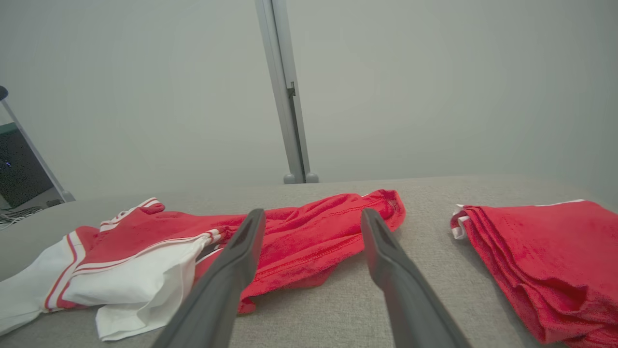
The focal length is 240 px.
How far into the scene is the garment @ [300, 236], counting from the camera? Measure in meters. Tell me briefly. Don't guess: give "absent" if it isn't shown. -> The camera depth at the garment @ [300, 236] is 0.219 m.
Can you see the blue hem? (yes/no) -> No.
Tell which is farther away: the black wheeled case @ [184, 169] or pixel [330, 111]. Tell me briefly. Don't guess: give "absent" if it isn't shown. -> absent
